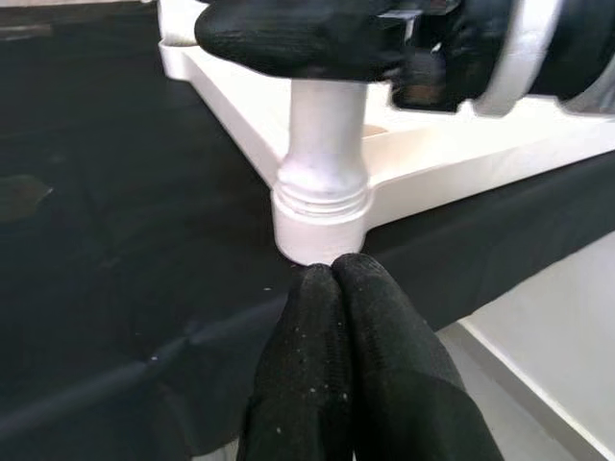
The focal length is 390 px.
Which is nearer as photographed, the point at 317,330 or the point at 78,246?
the point at 317,330

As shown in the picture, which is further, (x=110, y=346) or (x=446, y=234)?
(x=446, y=234)

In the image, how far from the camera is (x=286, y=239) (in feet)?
0.78

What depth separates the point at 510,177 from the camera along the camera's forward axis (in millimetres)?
309

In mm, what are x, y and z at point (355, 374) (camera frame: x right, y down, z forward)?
(8, 24, 65)

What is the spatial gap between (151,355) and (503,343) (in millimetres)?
834

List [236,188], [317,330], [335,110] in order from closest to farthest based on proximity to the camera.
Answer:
1. [317,330]
2. [335,110]
3. [236,188]

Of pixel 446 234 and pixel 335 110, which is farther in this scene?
pixel 446 234

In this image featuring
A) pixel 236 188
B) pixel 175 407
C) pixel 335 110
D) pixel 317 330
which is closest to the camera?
pixel 317 330

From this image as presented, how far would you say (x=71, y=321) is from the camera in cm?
20.4

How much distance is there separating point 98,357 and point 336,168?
0.15 metres

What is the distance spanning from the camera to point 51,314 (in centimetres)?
20.6

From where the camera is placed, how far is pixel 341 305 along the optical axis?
2.98 inches

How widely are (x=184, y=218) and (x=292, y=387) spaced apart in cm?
22.6

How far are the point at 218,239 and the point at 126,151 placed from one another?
0.14 meters

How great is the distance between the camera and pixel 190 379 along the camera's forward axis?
221 mm

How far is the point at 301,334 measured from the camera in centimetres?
6.6

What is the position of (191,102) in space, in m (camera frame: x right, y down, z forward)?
(-0.122, -0.135, 0.404)

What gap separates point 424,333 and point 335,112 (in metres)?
0.13

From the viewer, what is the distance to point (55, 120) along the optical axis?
1.194 feet

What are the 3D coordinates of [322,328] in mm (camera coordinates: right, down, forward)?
(2, 17, 67)

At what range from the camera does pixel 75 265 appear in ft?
0.76

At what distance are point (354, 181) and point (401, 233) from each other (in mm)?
71
